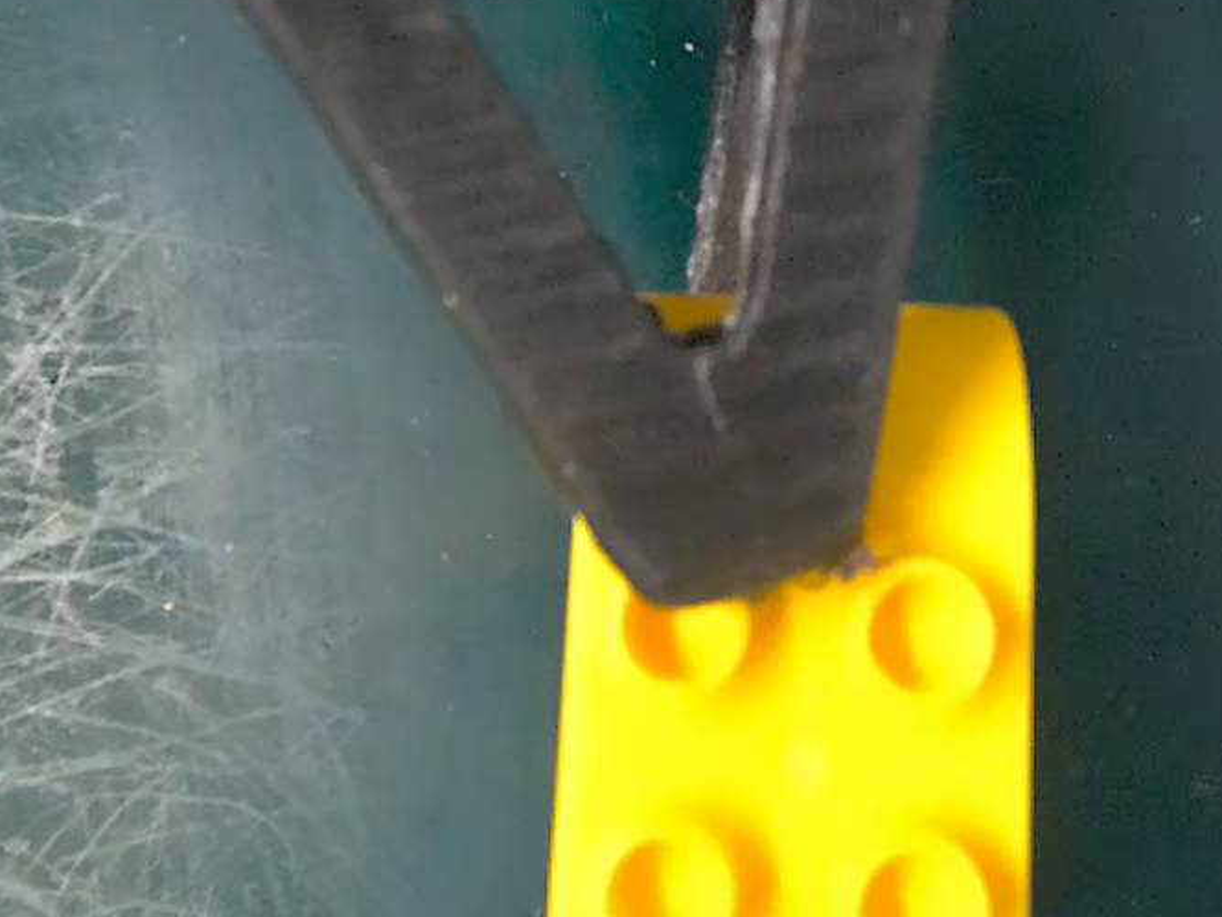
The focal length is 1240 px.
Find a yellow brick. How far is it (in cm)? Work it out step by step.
Position in the image: (786, 844)
Endpoints: (562, 744), (1030, 761)
Apparent size = √((1030 − 562)² + (761 − 744)²) = 468 px
True size ≈ 3.2 cm
Depth = focal length × true size / apparent size = 1240 × 3.2 / 468 = 8.5 cm
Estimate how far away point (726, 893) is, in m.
0.083
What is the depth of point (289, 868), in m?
0.169
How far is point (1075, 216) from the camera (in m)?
0.198
